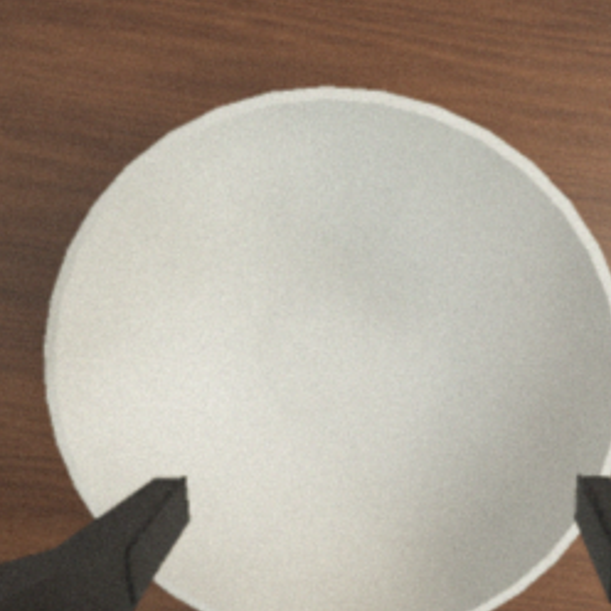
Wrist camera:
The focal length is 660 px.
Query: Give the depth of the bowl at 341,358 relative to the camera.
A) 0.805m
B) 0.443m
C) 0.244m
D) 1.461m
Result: C
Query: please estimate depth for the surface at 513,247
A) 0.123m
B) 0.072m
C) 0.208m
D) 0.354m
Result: C
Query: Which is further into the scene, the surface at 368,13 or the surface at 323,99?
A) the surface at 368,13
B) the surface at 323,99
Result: A
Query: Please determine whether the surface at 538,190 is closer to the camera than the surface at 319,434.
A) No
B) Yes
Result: B
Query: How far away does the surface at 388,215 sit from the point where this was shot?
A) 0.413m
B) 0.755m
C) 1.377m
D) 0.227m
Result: D
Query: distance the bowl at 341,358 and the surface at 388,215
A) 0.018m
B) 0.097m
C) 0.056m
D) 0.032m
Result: C
